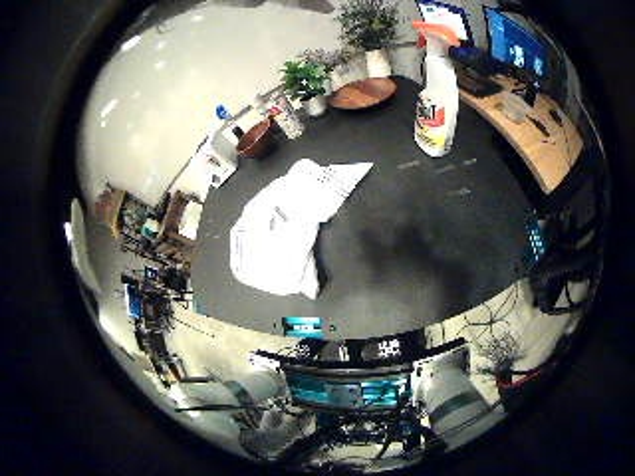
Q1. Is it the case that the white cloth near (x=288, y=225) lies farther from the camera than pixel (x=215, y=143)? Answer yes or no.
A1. no

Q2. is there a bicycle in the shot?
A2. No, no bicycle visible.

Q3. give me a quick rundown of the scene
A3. A fisheye view of a dark tabletop in an office or lab, with a crumpled white sheet or cloth in the middle and a spray bottle, a brown oval dish and plants toward the back. A wooden desk with monitors is at the upper right, and more equipment and cables surround the table.

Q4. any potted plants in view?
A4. Yes, there are leafy potted plants along the far edge of the dark table.

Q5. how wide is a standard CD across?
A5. 12 cm

